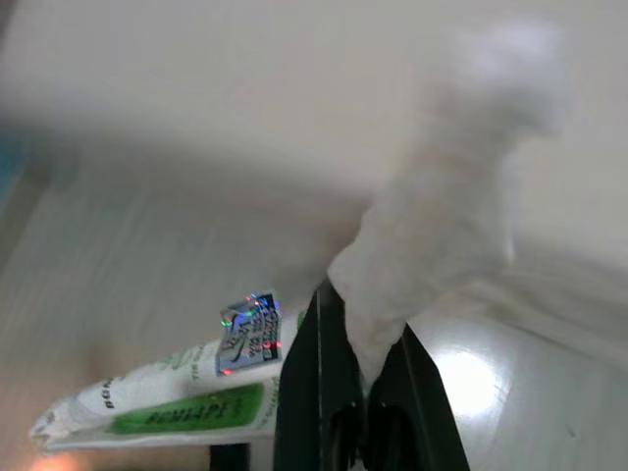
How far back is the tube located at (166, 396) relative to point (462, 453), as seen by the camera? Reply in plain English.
Around 6.8 cm, I think.
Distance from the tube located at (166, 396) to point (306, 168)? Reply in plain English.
Around 21.8 cm.
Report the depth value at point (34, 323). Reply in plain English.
It's 87.0 cm away.
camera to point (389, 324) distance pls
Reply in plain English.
Point (389, 324) sits about 7.3 cm away.
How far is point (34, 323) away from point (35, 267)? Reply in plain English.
Approximately 12.3 cm.
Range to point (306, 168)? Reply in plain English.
It's roughly 31.8 cm from the lens.
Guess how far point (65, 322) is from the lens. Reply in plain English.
85.5 cm.
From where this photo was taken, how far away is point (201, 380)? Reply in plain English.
Somewhere near 12.5 cm.
